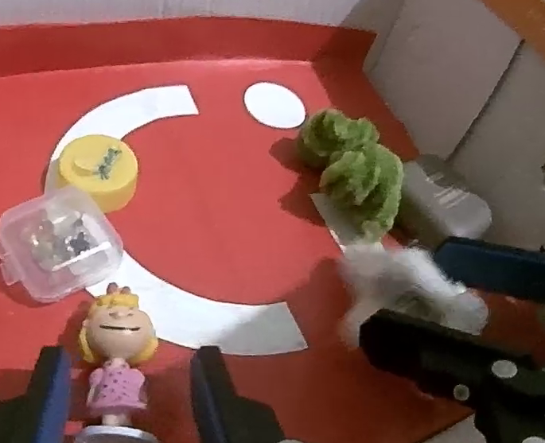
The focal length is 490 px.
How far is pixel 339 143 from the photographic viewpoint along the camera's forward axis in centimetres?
20.7

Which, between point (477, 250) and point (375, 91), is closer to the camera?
point (477, 250)

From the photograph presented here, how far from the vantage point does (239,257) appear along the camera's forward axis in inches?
6.99

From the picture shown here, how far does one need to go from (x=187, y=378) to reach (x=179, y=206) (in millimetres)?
69

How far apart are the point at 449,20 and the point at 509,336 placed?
159 mm

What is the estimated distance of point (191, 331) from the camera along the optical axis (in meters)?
0.150

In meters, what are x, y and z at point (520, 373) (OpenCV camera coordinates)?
(0.065, 0.036, 0.107)

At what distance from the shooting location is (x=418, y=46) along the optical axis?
0.262 metres

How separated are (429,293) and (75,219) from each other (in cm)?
12.8

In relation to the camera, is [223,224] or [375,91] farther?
[375,91]

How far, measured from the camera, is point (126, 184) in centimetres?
16.6

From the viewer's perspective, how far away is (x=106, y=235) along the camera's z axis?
0.147 meters

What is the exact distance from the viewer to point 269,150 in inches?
8.73

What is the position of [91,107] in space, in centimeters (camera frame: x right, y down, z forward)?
(-7.7, -5.1, 19.9)

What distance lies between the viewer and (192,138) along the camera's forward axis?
0.686ft

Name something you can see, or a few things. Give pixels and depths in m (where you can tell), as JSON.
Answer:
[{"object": "yellow cap", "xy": [93, 171], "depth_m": 0.162}, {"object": "little blonde figurine", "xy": [117, 370], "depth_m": 0.119}, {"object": "clear plastic case", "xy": [61, 246]}]

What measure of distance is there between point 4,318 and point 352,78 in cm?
23.1

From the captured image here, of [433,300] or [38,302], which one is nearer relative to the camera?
[38,302]
